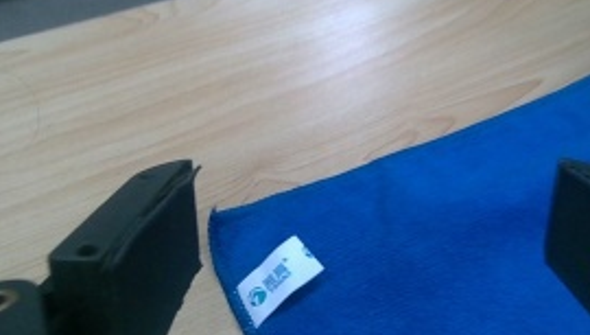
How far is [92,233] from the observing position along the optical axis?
7.1 centimetres

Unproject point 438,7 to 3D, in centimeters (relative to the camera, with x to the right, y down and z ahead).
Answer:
(10.4, -11.5, 33.5)

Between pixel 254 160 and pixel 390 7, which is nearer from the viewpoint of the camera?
pixel 254 160

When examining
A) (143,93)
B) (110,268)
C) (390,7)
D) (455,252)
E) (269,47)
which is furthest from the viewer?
(390,7)

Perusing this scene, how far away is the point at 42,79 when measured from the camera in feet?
0.937

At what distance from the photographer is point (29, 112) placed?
26.8 cm

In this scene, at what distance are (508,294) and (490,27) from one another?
20.0 centimetres

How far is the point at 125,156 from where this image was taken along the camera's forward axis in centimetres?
24.9

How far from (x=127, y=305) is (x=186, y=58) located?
0.818ft

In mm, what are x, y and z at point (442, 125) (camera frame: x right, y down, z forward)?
(83, -23, 262)

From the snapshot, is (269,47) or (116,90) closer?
(116,90)

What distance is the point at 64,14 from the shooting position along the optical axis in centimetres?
131.2

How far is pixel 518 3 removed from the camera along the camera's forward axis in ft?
1.115

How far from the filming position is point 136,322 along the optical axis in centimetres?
7.3

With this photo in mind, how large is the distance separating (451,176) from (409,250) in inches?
2.01

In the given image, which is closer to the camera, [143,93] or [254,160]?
[254,160]

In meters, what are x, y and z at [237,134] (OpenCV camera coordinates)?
(-0.031, -0.018, 0.258)

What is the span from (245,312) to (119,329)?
131 millimetres

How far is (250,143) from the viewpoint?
0.254 m

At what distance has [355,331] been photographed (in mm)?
189

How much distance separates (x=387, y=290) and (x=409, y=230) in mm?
32

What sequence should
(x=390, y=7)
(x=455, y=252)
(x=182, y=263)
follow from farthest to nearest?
(x=390, y=7), (x=455, y=252), (x=182, y=263)

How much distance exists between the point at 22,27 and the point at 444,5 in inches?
50.04
